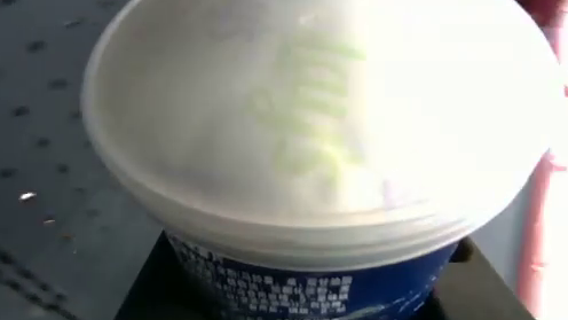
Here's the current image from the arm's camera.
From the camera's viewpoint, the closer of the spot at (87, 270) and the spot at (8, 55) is the spot at (8, 55).
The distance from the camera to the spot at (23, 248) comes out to 226 mm.
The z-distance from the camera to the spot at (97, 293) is 284 mm.
